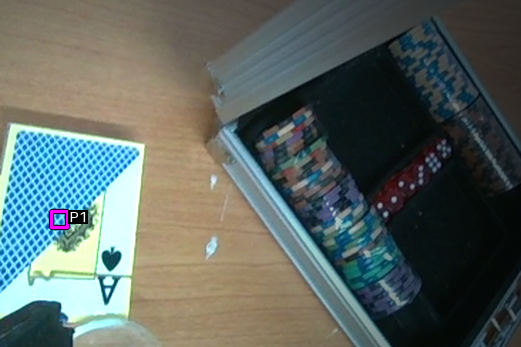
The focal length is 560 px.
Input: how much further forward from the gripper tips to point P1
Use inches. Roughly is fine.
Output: 6 inches
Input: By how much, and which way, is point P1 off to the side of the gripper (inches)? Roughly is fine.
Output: left by 5 inches
